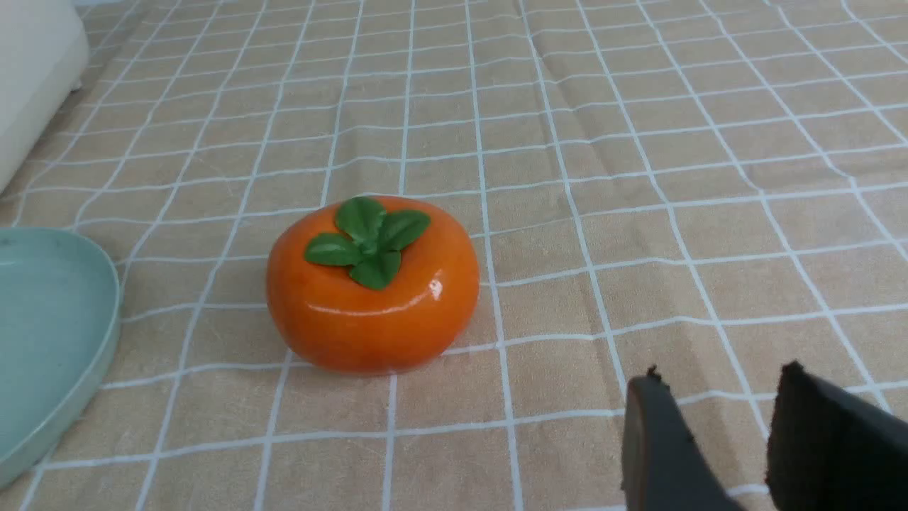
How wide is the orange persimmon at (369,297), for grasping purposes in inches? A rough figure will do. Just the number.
3
